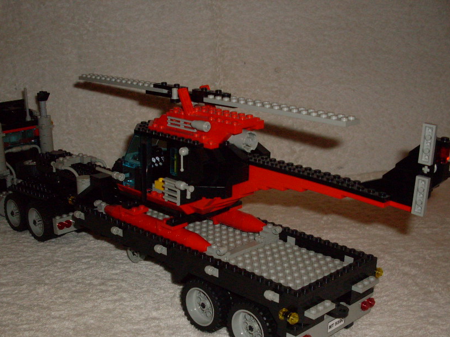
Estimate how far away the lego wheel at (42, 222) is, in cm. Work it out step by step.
Endpoints: (37, 203), (42, 241)
Actual size ≈ 4.0 cm
Size in pixels = sqrt((42 - 37)^2 + (241 - 203)^2) = 38 px
Focal length ≈ 620 px
Distance = focal length * actual size / size in pixels = 620 * 4.0 / 38 = 65.3 cm
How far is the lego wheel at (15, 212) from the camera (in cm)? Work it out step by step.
Endpoints: (14, 193), (16, 231)
Actual size ≈ 4.1 cm
Size in pixels = sqrt((16 - 14)^2 + (231 - 193)^2) = 38 px
Distance = focal length * actual size / size in pixels = 620 * 4.1 / 38 = 66.9 cm
